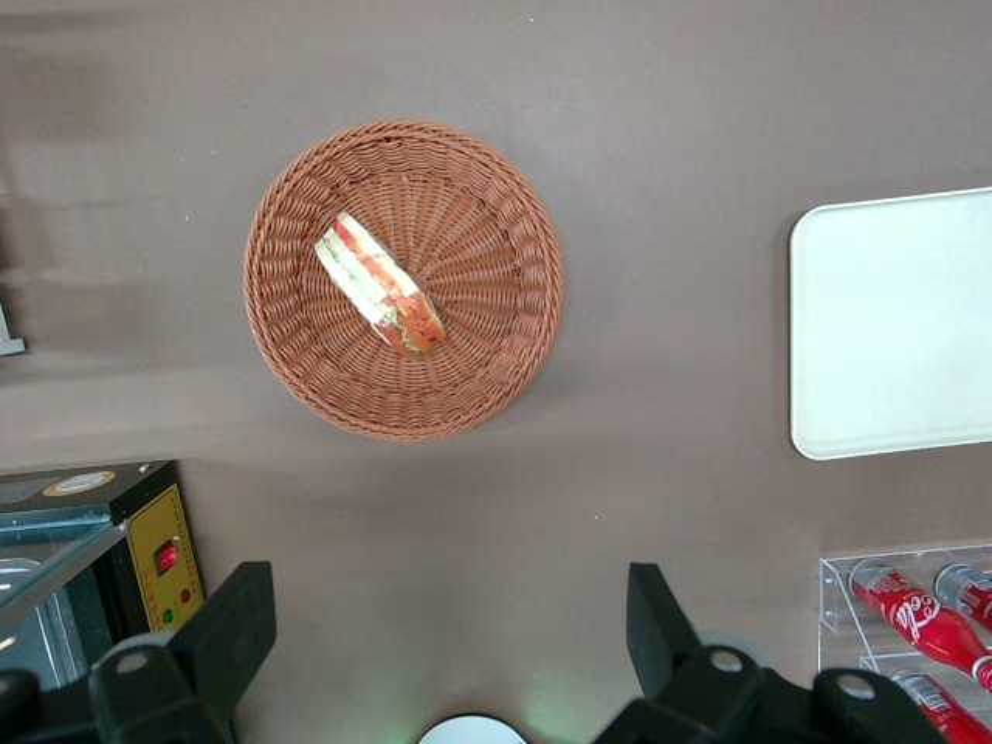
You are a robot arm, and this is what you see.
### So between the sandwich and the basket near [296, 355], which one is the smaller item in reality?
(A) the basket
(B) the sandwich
(B)

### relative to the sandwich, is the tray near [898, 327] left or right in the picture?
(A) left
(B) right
(B)

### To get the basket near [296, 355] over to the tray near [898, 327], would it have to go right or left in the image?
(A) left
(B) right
(B)

